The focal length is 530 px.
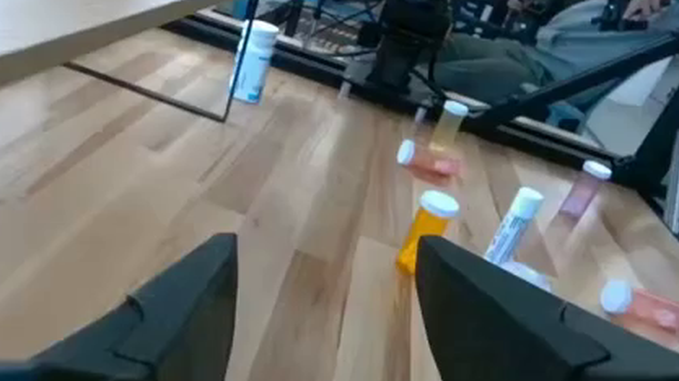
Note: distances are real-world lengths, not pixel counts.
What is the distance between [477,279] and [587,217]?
58.6 centimetres

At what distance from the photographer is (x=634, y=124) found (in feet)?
2.746

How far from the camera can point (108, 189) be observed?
1.211ft

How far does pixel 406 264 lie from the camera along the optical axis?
40.5 centimetres

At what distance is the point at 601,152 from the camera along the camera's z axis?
0.785 m

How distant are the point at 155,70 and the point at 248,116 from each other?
0.129m

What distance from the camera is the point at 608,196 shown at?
2.298 ft

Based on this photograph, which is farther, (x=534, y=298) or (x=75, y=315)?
(x=75, y=315)

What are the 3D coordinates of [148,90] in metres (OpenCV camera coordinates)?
(-0.201, -0.106, 0.535)

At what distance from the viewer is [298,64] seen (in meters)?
0.739

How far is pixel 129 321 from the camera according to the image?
0.066 m

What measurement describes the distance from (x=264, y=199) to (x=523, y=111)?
452mm

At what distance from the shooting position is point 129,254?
31.9 cm

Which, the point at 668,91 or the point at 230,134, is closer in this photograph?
the point at 230,134

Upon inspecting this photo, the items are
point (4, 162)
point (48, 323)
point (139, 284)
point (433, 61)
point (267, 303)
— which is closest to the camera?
point (48, 323)

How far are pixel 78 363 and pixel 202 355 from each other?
2.3cm

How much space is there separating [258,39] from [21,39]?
39.6 cm

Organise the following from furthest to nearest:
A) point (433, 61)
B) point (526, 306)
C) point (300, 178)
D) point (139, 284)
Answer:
point (433, 61) > point (300, 178) > point (139, 284) > point (526, 306)

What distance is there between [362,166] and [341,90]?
22.2 cm

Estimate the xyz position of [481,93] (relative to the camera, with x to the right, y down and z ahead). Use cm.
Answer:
(19.2, -13.4, 74.0)

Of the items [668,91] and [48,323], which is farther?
[668,91]

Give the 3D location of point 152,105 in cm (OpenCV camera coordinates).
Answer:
(-18.7, -8.5, 50.7)

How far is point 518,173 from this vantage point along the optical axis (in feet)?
2.189
